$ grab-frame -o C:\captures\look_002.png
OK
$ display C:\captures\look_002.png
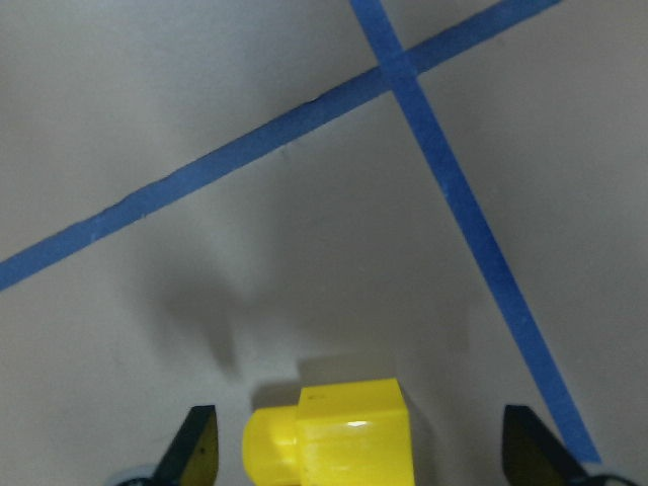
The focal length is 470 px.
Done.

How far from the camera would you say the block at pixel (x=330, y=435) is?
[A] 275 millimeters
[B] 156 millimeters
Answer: B
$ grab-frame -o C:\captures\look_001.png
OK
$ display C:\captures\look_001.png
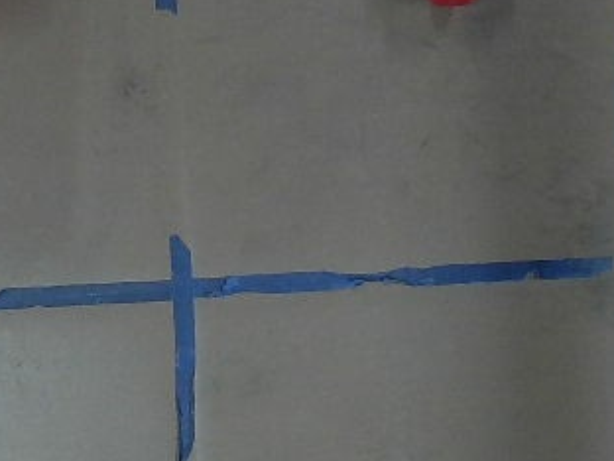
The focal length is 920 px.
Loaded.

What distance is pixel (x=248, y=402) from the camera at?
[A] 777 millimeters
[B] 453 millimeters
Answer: B
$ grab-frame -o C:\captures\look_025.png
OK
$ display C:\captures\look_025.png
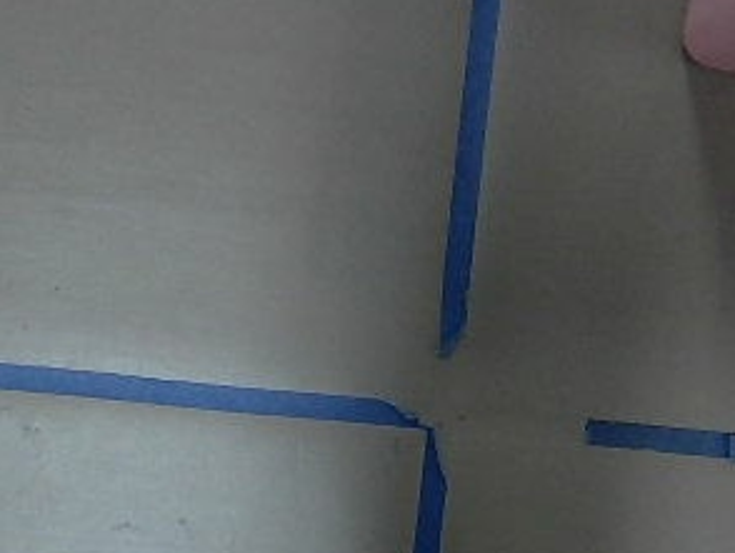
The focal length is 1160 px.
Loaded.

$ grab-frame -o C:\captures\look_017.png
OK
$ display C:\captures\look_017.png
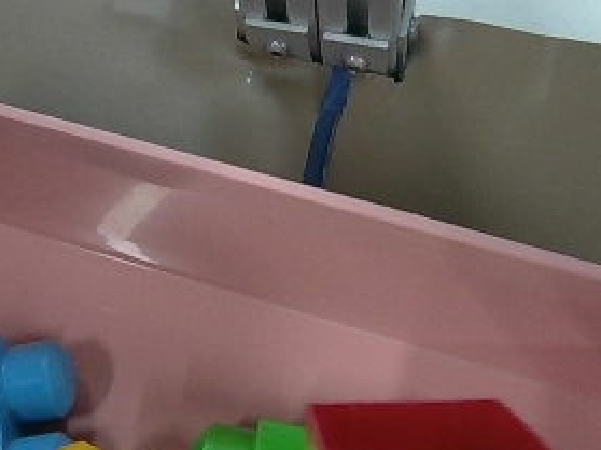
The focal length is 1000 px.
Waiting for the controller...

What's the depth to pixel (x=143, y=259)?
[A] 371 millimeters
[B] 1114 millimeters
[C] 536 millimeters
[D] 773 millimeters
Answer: A
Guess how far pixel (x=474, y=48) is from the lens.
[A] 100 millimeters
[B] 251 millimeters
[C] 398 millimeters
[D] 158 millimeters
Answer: C
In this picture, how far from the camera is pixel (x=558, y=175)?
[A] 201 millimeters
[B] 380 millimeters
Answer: B
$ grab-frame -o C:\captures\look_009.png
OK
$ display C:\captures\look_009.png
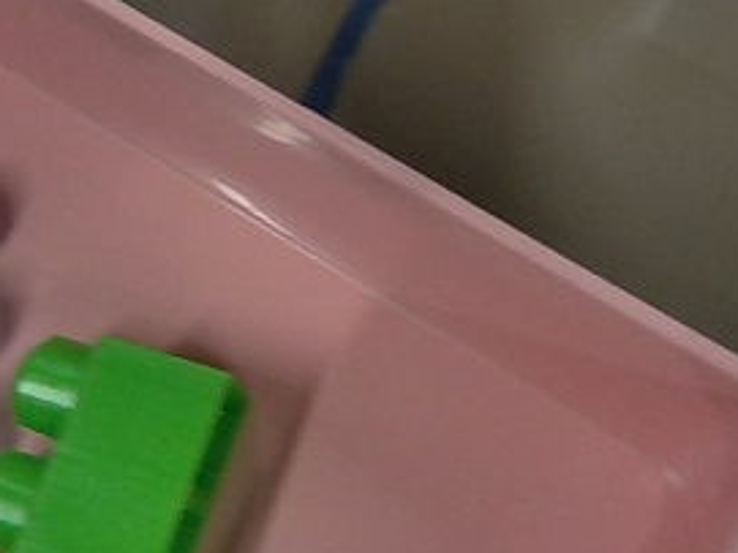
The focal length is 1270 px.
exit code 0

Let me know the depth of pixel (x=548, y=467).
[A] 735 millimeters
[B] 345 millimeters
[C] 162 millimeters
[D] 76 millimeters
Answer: B
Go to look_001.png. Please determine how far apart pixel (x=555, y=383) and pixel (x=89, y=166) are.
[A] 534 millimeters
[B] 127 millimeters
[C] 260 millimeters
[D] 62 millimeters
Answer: C
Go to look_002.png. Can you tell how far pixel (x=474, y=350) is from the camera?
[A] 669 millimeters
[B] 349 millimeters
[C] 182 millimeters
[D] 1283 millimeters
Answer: C
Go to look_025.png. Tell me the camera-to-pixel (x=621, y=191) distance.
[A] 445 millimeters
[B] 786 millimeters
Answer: A
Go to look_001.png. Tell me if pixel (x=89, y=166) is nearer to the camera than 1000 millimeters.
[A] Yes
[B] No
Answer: A
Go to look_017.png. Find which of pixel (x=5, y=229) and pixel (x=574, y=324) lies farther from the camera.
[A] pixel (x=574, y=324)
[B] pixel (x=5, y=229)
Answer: B
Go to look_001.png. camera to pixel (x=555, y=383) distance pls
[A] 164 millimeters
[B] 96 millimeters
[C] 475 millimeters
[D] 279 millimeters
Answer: C
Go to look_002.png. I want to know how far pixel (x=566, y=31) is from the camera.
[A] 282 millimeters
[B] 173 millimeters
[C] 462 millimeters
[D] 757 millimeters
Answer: B
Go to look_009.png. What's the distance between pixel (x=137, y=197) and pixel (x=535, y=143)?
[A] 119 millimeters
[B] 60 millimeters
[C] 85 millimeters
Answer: A
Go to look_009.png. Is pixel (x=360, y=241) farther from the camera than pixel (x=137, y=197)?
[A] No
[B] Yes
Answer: A
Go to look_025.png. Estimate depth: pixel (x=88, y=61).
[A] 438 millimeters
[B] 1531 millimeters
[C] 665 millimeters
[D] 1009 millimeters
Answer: A
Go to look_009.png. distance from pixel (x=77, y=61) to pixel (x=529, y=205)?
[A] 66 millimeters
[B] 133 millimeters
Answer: B
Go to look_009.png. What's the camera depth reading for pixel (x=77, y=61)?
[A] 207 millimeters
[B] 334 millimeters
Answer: B
